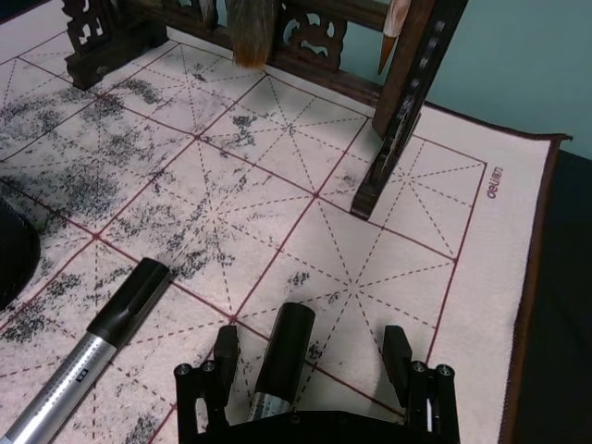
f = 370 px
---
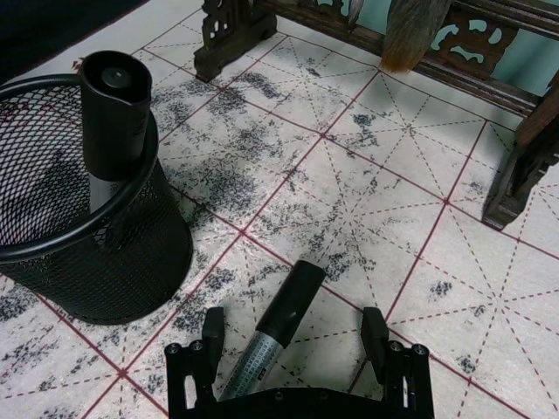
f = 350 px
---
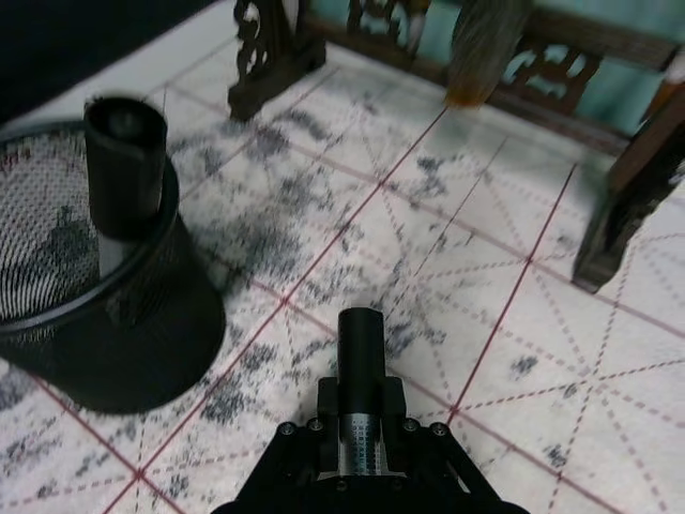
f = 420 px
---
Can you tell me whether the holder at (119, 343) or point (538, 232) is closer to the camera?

the holder at (119, 343)

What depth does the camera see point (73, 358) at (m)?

around 0.142 metres

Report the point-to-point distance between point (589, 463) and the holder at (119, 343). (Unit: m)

around 0.198 metres

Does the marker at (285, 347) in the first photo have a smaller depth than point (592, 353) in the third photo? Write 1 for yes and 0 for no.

1

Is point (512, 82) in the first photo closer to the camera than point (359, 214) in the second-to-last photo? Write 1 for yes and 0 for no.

0

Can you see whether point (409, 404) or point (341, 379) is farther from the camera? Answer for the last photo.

point (409, 404)

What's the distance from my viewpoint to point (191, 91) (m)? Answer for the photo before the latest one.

around 0.290 metres

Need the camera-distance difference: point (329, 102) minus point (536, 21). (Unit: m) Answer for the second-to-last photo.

around 0.107 metres

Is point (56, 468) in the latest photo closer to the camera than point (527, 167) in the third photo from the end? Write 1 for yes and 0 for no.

1

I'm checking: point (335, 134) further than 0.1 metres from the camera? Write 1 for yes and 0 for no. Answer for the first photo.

1

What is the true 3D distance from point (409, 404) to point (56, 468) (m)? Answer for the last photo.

around 0.155 metres

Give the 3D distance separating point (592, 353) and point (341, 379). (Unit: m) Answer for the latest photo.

around 0.134 metres

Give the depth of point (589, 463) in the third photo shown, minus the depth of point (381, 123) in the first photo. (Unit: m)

-0.053 metres

